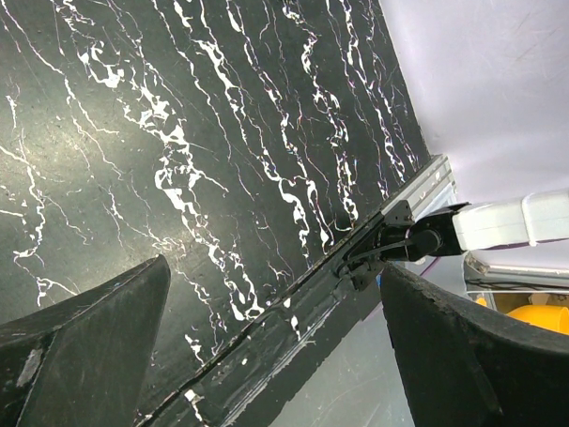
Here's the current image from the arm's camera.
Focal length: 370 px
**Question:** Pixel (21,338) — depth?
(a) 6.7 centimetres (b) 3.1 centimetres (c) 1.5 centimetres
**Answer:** a

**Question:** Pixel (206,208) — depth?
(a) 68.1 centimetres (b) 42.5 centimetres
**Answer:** b

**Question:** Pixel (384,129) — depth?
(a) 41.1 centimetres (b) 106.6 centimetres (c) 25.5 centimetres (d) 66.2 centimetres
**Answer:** d

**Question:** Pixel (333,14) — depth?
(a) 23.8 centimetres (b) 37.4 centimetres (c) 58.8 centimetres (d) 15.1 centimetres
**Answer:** c

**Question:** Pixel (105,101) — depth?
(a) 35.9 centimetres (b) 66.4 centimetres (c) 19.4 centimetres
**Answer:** a

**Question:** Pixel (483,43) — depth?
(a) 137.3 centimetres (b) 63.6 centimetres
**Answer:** b

